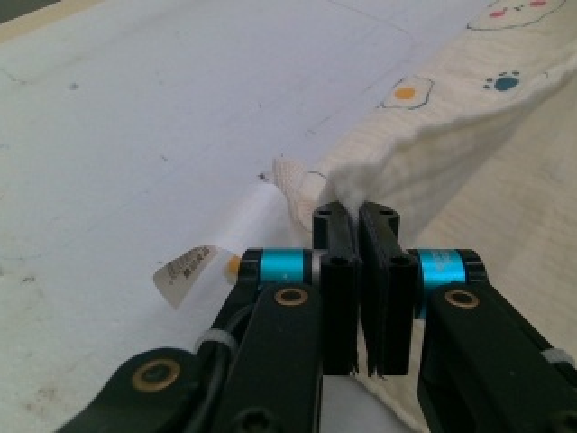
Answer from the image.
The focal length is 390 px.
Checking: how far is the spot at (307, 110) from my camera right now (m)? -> About 0.234 m
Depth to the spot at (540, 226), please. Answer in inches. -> About 6.8 in
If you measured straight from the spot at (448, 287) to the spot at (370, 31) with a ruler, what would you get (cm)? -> About 26.9 cm
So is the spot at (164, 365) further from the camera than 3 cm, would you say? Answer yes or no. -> Yes
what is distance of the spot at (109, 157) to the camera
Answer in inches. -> About 8.7 in
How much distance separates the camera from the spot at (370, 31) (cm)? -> About 29.1 cm
